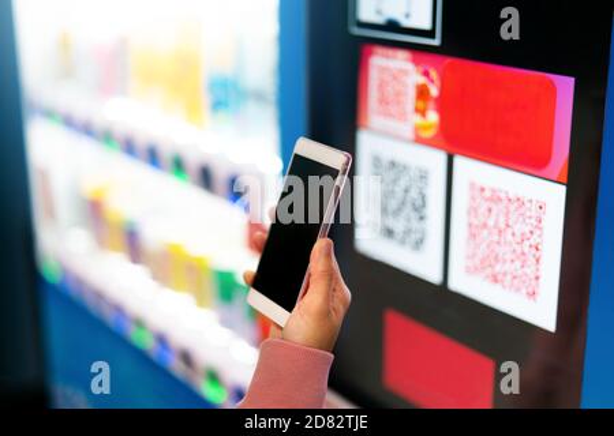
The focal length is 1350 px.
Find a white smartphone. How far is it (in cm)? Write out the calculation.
Pixel: (298, 226)
Edges: (266, 315), (326, 146)
Size in pixels = sqrt((326 - 266)^2 + (315 - 146)^2) = 179 px
Real size: about 15.5 cm
Depth = focal length * real size / size in pixels = 1350 * 15.5 / 179 = 116.9 cm
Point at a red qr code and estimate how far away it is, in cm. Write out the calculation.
Pixel: (505, 239)
Edges: (489, 187), (528, 299)
Size in pixels = sqrt((528 - 489)^2 + (299 - 187)^2) = 119 px
Real size: about 10.4 cm
Depth = focal length * real size / size in pixels = 1350 * 10.4 / 119 = 118.0 cm
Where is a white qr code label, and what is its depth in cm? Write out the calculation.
Pixel: (506, 240)
Edges: (482, 162), (531, 323)
Size in pixels = sqrt((531 - 482)^2 + (323 - 162)^2) = 168 px
Real size: about 14.8 cm
Depth = focal length * real size / size in pixels = 1350 * 14.8 / 168 = 118.9 cm
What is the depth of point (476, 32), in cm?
118.4
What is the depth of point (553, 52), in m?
1.116
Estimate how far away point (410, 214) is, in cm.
129.2
